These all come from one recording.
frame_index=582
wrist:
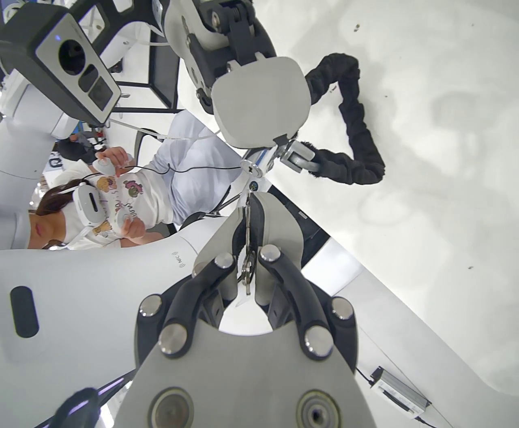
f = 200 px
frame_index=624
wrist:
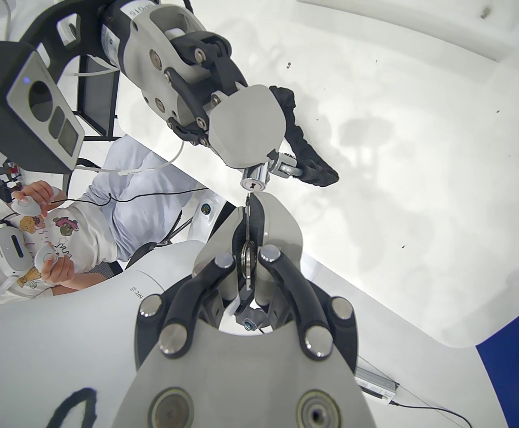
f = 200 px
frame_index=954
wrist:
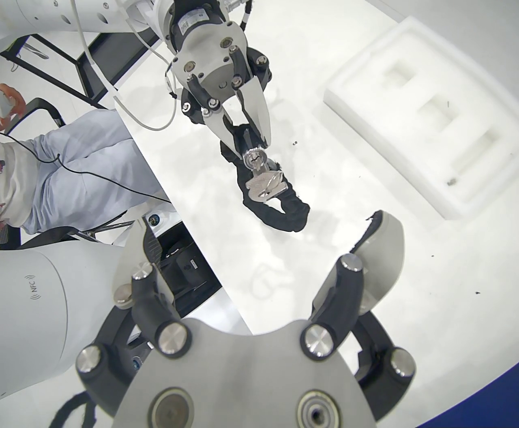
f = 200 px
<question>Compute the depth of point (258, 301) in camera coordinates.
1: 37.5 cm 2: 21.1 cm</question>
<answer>1</answer>
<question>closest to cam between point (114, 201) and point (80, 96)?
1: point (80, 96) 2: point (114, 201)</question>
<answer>2</answer>
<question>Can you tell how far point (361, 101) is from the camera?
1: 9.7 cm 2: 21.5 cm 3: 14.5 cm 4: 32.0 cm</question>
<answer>4</answer>
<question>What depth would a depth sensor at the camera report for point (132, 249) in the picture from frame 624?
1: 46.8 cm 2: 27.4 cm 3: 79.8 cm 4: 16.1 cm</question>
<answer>3</answer>
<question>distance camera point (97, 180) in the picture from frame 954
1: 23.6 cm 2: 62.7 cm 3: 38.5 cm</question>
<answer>2</answer>
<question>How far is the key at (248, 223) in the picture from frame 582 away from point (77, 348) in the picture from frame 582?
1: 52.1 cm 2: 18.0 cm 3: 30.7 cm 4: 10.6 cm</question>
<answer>3</answer>
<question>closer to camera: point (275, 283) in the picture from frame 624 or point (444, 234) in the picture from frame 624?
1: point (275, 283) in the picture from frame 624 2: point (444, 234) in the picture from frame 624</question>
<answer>1</answer>
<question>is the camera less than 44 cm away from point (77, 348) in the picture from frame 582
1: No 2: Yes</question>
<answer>2</answer>
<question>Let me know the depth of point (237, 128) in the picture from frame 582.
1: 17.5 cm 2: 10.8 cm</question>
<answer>2</answer>
